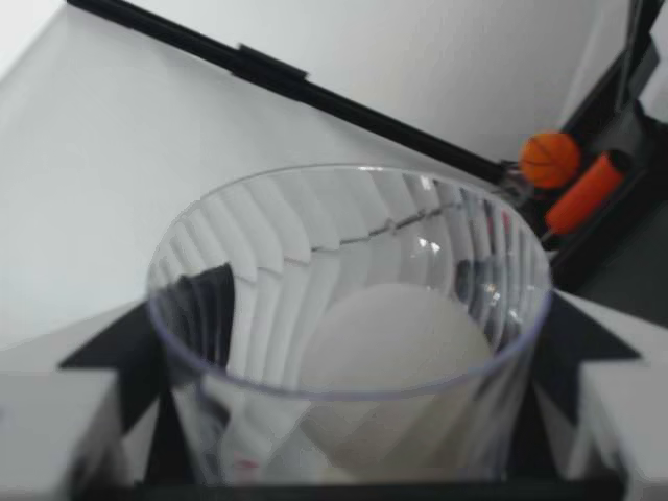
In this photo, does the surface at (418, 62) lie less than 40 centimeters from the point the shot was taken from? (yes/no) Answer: No.
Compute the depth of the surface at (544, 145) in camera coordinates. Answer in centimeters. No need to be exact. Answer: 75
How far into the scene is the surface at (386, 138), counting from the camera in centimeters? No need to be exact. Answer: 81
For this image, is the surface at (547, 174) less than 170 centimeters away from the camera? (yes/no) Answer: Yes.
